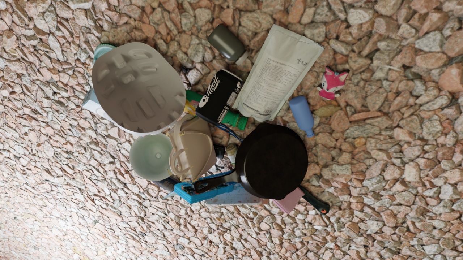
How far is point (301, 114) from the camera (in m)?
0.910
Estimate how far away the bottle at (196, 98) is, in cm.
99.8
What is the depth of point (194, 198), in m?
1.054
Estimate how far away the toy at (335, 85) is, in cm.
85.5
